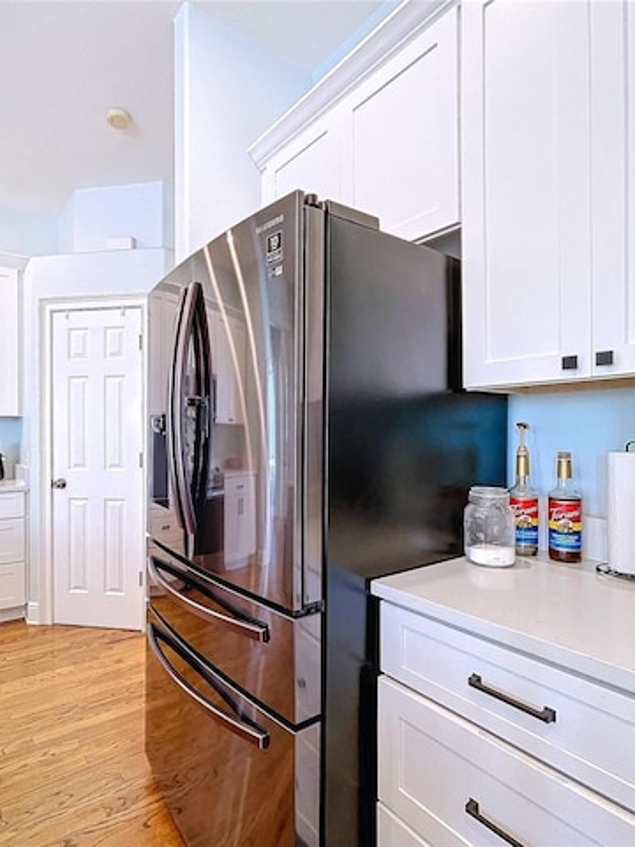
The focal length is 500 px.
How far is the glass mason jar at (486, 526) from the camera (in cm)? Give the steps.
Edges: (490, 486), (489, 567)
Actual size: about 21.5 cm
Size in pixels = sqrt((490 - 489)^2 + (567 - 486)^2) = 81 px
Distance = focal length * actual size / size in pixels = 500 * 21.5 / 81 = 132.7 cm
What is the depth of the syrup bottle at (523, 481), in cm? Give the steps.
Edges: (518, 422), (528, 556)
Actual size: about 38.3 cm
Size in pixels = sqrt((528 - 518)^2 + (556 - 422)^2) = 134 px
Distance = focal length * actual size / size in pixels = 500 * 38.3 / 134 = 142.9 cm
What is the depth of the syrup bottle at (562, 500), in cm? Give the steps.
Edges: (564, 451), (564, 562)
Actual size: about 29.8 cm
Size in pixels = 562 - 451 = 111 px
Distance = focal length * actual size / size in pixels = 500 * 29.8 / 111 = 134.2 cm
